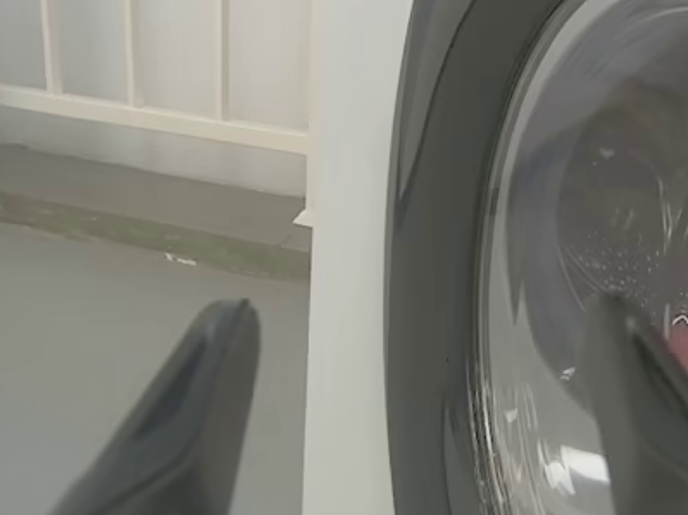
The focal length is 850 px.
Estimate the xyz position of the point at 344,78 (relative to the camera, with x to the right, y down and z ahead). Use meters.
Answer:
(0.001, -0.107, 0.494)

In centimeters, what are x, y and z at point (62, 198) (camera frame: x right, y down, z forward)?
(-47.8, -10.3, 148.1)

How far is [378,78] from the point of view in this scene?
0.48m

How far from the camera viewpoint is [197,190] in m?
1.50

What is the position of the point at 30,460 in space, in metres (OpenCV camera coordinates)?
(-0.349, 0.226, 0.995)

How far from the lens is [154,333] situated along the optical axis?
1.23 metres

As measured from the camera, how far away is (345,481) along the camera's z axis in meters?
0.61

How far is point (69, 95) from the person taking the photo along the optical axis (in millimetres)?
1488

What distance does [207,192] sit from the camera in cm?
150.5

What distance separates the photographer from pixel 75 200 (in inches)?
57.86

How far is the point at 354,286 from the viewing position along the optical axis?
53.7 cm

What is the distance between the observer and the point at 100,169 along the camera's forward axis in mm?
1576
